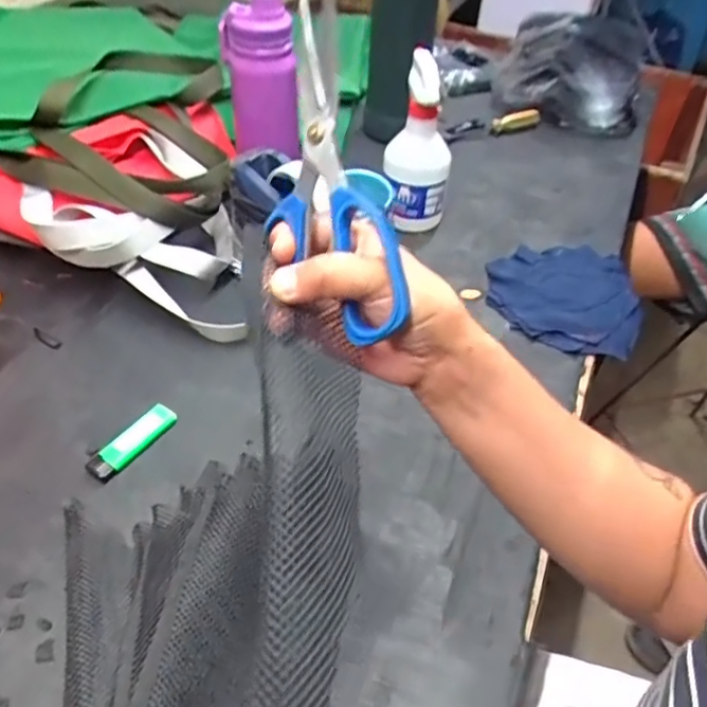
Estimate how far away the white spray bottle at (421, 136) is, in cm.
72.2
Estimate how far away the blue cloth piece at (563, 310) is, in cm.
68.6
